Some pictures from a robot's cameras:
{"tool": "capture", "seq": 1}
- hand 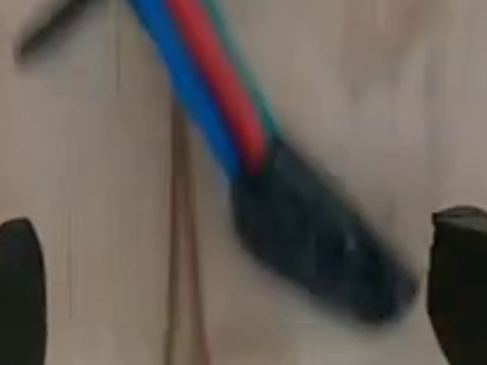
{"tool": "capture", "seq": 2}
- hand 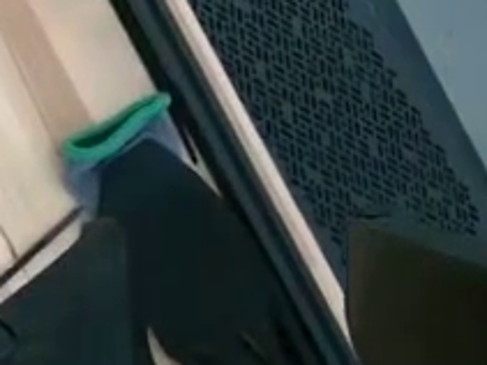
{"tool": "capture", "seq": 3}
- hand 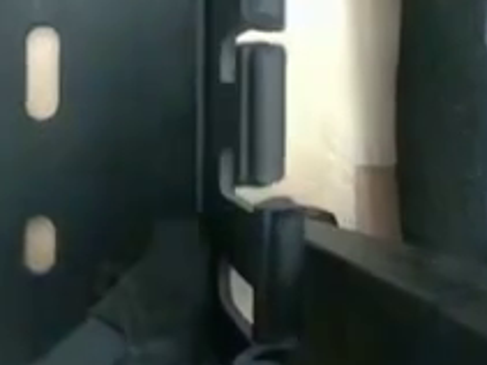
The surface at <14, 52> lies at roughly 109 mm from the camera.
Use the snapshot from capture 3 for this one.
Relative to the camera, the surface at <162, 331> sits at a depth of 71 mm.
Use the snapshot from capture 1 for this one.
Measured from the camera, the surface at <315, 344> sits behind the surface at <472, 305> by 45 mm.
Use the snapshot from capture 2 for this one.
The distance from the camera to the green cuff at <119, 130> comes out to 416 mm.
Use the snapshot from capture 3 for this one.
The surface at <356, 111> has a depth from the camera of 102 mm.
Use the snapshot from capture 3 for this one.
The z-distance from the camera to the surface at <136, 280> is 82 mm.
